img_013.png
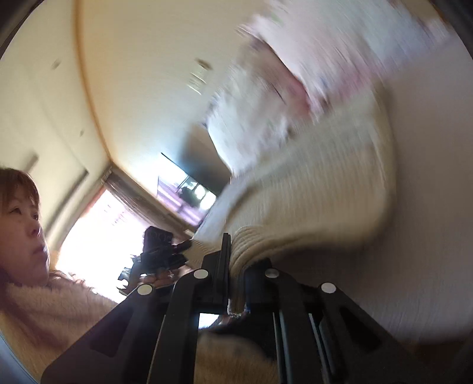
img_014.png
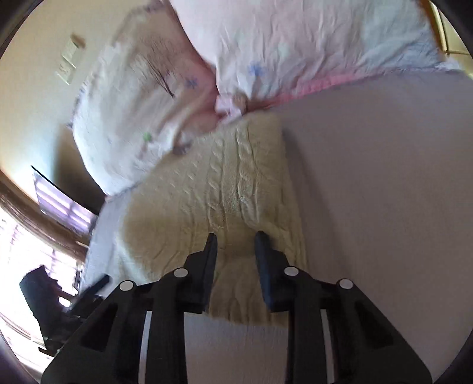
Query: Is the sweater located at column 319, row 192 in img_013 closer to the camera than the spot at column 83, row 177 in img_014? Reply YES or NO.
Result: YES
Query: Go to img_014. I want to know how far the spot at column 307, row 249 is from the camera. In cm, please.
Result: 13.7 cm
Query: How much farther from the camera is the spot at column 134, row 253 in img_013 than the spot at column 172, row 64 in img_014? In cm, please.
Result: 312.4 cm
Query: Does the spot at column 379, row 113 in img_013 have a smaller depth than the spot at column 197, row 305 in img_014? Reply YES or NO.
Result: NO
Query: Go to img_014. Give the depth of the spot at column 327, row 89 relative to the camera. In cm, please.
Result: 21.7 cm
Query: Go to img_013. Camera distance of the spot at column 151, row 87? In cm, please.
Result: 92.0 cm
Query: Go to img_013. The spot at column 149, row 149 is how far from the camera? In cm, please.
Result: 165.0 cm
